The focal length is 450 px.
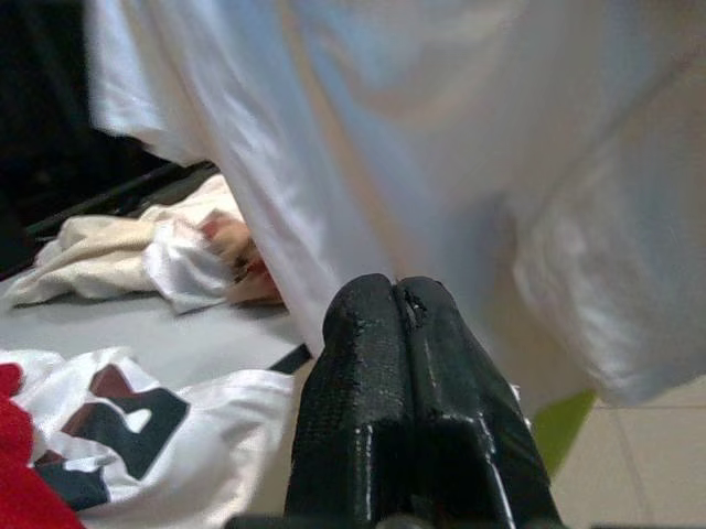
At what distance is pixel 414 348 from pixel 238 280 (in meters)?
0.391

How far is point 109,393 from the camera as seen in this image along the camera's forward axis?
30.0 centimetres

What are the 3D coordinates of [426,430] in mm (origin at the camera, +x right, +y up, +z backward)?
(9, -21, -59)

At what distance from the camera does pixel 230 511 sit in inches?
11.59

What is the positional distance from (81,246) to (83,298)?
0.076 meters

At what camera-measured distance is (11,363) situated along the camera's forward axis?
385 millimetres

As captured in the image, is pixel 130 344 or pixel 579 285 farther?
pixel 130 344

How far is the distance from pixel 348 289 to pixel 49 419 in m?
0.296

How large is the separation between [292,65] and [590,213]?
0.189 meters

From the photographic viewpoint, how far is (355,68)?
0.254m

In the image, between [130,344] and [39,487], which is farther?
[130,344]

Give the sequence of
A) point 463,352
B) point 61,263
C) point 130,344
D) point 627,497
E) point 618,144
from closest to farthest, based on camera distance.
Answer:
1. point 463,352
2. point 618,144
3. point 130,344
4. point 61,263
5. point 627,497

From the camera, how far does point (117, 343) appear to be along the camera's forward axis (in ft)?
1.514

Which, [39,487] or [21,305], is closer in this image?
[39,487]

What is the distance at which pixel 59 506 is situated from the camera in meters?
0.230

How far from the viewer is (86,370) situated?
0.319 meters

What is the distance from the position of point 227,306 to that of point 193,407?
0.173m

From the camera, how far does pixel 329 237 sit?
0.305 metres

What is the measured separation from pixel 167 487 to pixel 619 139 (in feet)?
1.019

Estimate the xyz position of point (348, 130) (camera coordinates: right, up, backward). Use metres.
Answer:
(-0.006, 0.084, -0.274)

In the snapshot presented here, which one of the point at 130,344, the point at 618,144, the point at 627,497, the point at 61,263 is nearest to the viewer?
the point at 618,144

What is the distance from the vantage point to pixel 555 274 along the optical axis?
23.5 centimetres

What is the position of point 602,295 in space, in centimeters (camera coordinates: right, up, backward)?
(12.4, -1.5, -22.6)
